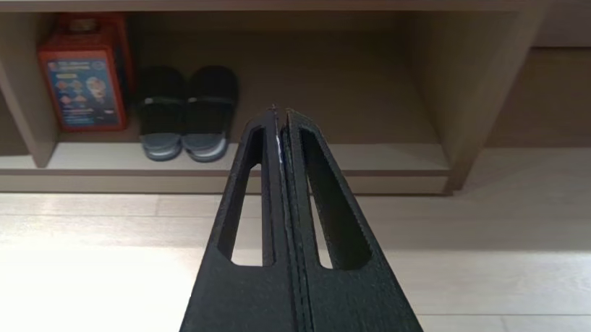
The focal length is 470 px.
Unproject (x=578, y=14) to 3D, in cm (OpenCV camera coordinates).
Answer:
(73.8, -40.3, 131.0)

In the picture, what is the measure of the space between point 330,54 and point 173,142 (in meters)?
0.489

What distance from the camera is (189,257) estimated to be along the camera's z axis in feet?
2.781

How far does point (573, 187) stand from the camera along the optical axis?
1037 millimetres

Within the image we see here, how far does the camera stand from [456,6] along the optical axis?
0.693 m

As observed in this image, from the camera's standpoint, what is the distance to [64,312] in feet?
2.472

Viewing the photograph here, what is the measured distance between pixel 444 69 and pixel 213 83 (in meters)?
0.477

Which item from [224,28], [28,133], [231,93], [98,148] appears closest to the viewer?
[28,133]

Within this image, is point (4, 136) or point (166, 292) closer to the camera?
point (166, 292)

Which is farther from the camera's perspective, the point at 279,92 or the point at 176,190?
the point at 279,92

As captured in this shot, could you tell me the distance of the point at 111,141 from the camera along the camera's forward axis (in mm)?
918

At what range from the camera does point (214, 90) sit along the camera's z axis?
3.299ft

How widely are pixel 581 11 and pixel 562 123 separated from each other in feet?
1.168

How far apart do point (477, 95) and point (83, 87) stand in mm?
712

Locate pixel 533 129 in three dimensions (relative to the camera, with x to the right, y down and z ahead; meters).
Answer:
(0.544, -0.088, 1.152)

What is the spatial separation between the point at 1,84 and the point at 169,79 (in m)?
0.368

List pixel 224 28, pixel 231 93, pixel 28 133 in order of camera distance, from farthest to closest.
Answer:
pixel 224 28
pixel 231 93
pixel 28 133

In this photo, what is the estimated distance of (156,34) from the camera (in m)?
1.189

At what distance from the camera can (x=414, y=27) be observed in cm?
112.4

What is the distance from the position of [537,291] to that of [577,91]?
62.9 cm

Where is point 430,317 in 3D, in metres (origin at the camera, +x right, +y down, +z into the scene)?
(0.217, 0.247, 0.814)

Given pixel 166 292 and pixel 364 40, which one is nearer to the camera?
pixel 166 292

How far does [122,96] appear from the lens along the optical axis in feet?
2.953
